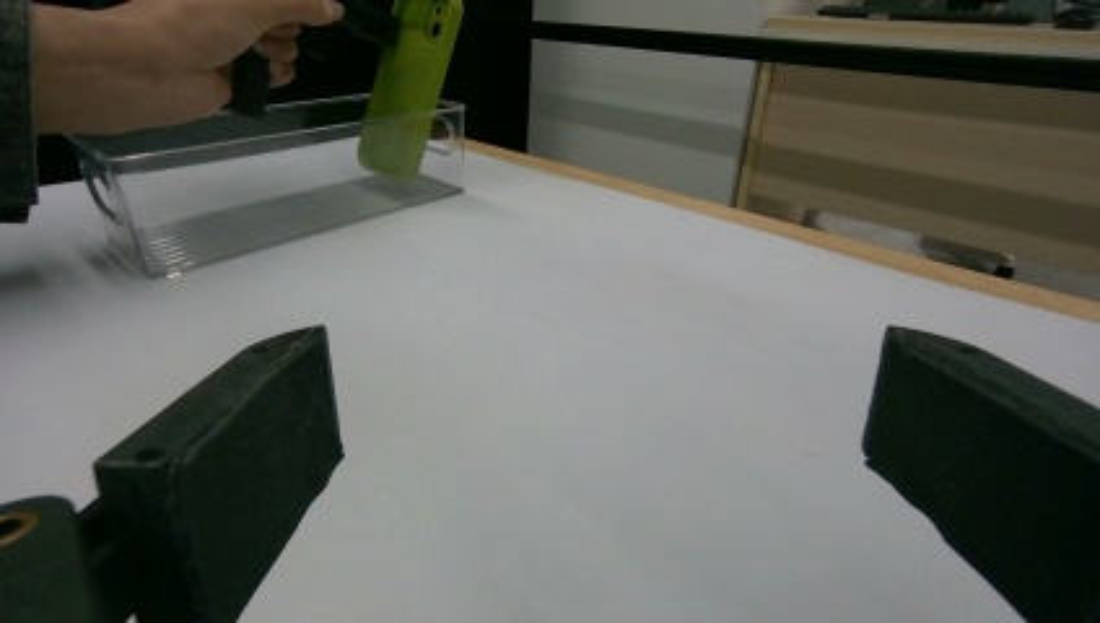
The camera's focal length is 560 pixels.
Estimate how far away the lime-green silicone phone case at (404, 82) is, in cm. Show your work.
Real size: about 5.3 cm
Edge pixels: (376, 74), (438, 92)
Size in the image = sqrt((438 - 376)^2 + (92 - 74)^2) = 65 px
Distance from the camera = focal length * real size / size in the image = 560 * 5.3 / 65 = 45.7 cm
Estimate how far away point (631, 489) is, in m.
0.207
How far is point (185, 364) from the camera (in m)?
0.265
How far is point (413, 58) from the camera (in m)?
0.435
